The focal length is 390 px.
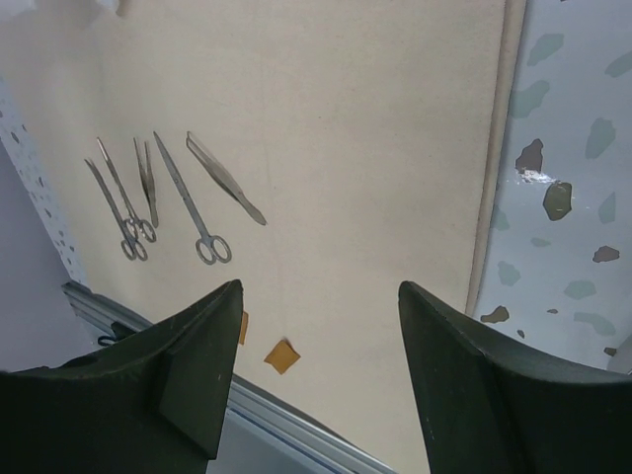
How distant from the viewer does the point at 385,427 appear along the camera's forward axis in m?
0.344

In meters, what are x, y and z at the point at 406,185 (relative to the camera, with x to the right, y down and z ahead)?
(0.047, -0.033, 0.224)

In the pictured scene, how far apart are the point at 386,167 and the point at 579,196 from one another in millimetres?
98

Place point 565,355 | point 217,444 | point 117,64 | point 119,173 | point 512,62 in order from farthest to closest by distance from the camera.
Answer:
point 119,173 > point 117,64 > point 565,355 > point 512,62 > point 217,444

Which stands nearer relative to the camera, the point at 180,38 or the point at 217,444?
the point at 217,444

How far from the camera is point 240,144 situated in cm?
29.0

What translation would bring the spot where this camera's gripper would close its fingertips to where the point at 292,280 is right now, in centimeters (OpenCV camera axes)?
(-2.5, 1.4, 17.9)

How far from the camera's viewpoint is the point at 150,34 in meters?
0.294

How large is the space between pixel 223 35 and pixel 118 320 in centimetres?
56.5

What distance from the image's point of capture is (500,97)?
6.92 inches

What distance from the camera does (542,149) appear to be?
0.585ft

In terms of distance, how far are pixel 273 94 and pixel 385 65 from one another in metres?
0.083

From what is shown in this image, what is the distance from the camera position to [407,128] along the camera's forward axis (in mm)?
208

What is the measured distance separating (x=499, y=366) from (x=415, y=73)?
6.47 inches

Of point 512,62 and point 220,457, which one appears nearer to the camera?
point 512,62

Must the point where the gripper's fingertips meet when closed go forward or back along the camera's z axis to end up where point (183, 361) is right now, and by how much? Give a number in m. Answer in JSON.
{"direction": "back", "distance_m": 0.063}

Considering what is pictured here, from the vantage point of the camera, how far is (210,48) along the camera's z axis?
265 mm

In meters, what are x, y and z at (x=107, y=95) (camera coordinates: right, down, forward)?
(-0.208, -0.142, 0.369)

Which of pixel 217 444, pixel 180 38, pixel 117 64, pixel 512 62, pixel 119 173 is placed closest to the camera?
pixel 217 444

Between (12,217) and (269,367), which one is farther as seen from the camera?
(12,217)

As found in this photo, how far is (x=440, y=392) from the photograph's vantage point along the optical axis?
0.320ft

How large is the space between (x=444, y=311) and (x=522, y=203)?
4.49 inches

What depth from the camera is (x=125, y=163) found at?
0.408 m

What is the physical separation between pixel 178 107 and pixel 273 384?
0.301 metres

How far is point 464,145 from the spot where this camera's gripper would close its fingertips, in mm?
108

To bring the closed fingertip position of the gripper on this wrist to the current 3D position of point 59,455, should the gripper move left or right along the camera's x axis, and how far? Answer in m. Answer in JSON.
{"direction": "left", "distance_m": 0.034}

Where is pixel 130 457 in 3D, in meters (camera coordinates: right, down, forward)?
(-0.034, 0.038, 0.067)
